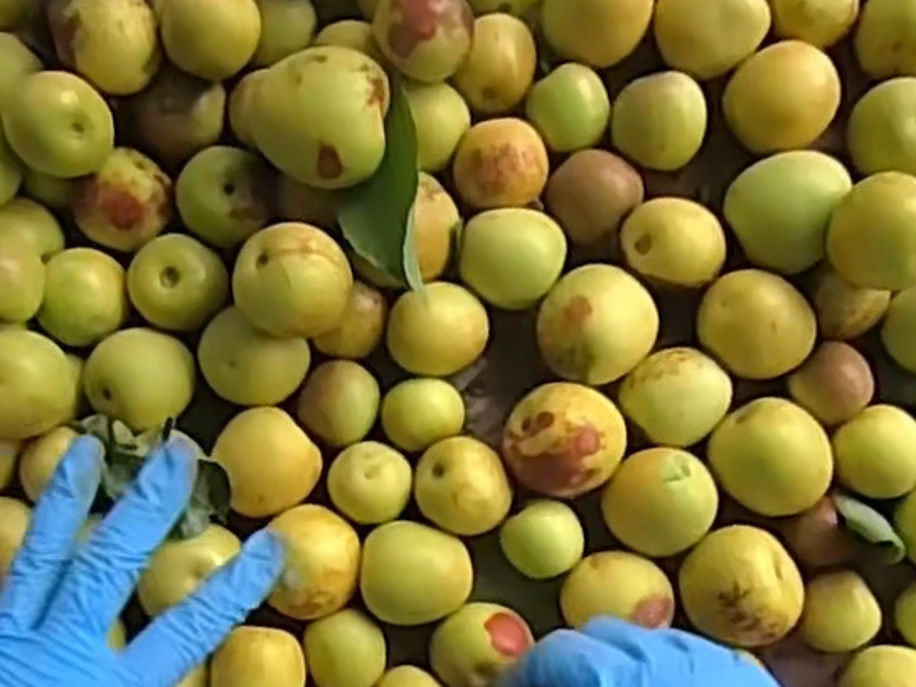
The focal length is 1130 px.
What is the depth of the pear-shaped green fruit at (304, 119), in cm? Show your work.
Edges: (236, 109), (387, 109)
Physical size ≈ 5.2 cm
Size in the image = 387 − 236 = 151 px
Depth = focal length × physical size / size in the image = 1130 × 5.2 / 151 = 38.9 cm
